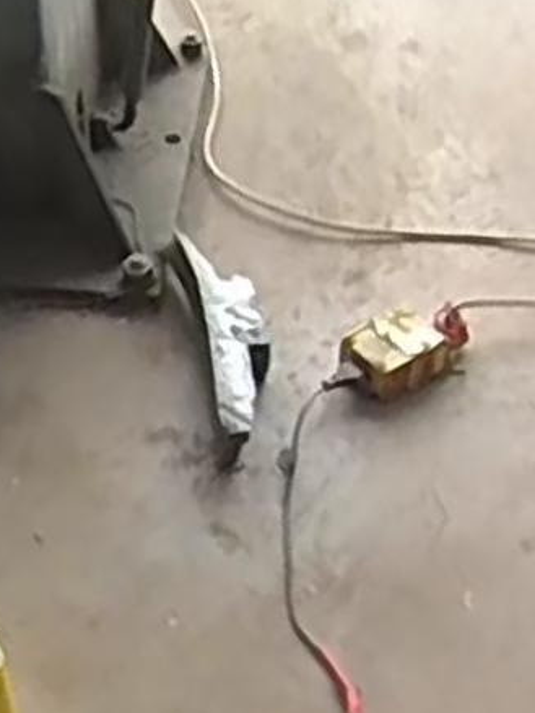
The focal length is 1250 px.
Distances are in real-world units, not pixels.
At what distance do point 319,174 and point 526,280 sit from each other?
290mm

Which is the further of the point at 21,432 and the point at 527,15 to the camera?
the point at 527,15

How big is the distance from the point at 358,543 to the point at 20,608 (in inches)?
11.23

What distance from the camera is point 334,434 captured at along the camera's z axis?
1.140m

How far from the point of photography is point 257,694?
0.938 m

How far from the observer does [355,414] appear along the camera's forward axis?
45.73 inches

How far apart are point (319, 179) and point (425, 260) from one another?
184mm

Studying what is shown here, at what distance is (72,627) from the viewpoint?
969mm

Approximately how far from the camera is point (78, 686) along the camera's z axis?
93.0 centimetres

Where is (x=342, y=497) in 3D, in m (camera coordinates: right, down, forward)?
(0.066, 0.124, 1.085)

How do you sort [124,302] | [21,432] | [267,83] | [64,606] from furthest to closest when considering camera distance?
1. [267,83]
2. [124,302]
3. [21,432]
4. [64,606]

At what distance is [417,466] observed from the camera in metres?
1.117

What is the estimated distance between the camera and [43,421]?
44.61 inches

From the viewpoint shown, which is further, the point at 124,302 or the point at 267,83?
the point at 267,83

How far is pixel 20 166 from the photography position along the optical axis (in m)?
1.243

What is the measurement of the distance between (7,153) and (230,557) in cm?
47.3

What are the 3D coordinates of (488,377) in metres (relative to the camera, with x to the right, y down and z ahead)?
(0.215, 0.021, 1.207)

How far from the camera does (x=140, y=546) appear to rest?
1.030 metres

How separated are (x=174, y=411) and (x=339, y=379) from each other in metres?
0.157

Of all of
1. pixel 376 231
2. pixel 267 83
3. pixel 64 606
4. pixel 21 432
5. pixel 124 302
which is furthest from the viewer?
pixel 267 83

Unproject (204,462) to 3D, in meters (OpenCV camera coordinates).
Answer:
(-0.056, 0.094, 1.105)

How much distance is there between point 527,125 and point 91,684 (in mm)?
942

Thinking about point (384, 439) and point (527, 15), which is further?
point (527, 15)
